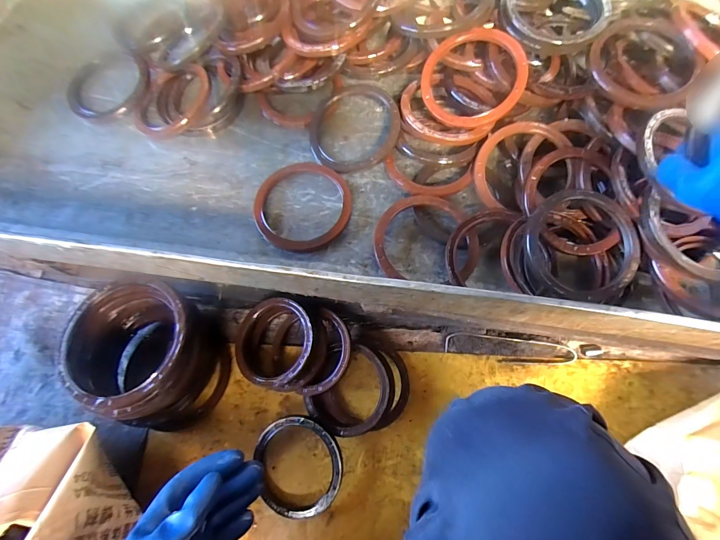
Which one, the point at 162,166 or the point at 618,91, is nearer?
the point at 618,91

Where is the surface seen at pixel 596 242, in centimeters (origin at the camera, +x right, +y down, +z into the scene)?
(34.2, -3.9, 47.7)

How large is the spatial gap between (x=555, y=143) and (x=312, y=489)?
66.4 cm

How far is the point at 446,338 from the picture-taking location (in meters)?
0.585

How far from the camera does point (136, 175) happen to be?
54.3cm

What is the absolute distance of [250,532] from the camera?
0.510 meters

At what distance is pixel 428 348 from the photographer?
0.594 meters

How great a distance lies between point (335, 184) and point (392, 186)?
9.4 cm

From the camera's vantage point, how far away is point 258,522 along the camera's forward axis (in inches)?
20.12

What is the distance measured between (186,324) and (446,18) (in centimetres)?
68.5

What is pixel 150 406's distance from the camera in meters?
0.474

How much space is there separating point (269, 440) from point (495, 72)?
0.683 metres

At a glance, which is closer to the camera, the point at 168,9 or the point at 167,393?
the point at 167,393

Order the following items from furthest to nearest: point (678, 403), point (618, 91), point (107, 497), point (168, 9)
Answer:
point (168, 9) → point (678, 403) → point (618, 91) → point (107, 497)

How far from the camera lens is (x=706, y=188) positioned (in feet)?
1.007

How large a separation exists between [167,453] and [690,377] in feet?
2.878

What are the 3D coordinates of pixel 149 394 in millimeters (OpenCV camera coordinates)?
(-291, 172, 450)

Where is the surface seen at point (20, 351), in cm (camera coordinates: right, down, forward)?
(-63.7, 15.2, 60.8)

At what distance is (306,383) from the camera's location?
1.738ft

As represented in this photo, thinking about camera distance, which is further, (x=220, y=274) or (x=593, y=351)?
(x=593, y=351)

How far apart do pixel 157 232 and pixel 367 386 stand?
0.423 metres

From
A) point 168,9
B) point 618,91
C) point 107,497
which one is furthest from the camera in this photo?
point 168,9

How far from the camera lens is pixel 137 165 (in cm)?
54.8
